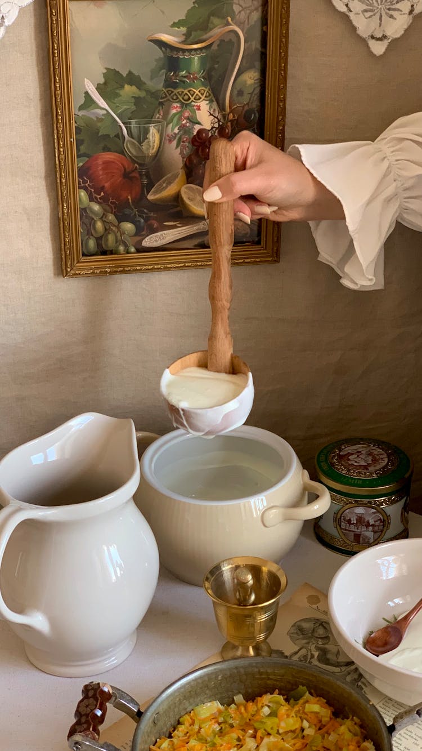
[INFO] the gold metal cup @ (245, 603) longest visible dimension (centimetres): 9
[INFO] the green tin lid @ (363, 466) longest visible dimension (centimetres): 10
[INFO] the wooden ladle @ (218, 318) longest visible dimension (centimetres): 28
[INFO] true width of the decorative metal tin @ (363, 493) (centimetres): 10
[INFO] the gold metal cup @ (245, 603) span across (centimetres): 6
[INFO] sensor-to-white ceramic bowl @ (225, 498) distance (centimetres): 120
